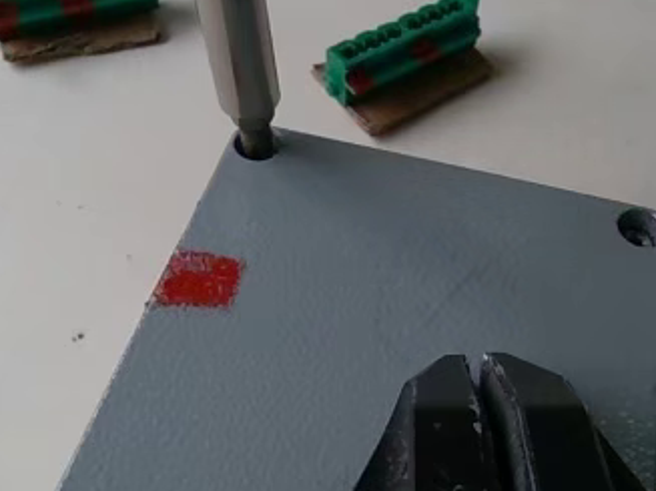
Input: Say the depth of the spot at (600, 449).
Output: 7.2 cm
Input: Determine whether the spot at (263, 361) is located at a distance greater than 20 cm from the camera. Yes or no?
Output: no
Input: Now determine: the spot at (354, 57) or the spot at (85, 449), which is farther from the camera?
Output: the spot at (354, 57)
Input: camera to the spot at (554, 233) distance pls
Output: 12.2 cm
